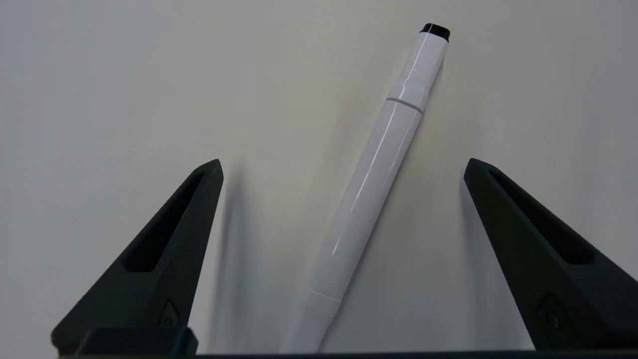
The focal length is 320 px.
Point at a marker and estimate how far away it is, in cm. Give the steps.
Location: (404, 106)
Edge pixels: (349, 184), (385, 199)
Size in the image = √((385 - 349)² + (199 - 184)²) = 39 px
True size ≈ 1.6 cm
Distance = focal length · true size / size in the image = 320 · 1.6 / 39 = 13.1 cm
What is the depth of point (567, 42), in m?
0.139
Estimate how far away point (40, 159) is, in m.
0.154
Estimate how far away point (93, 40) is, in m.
0.157
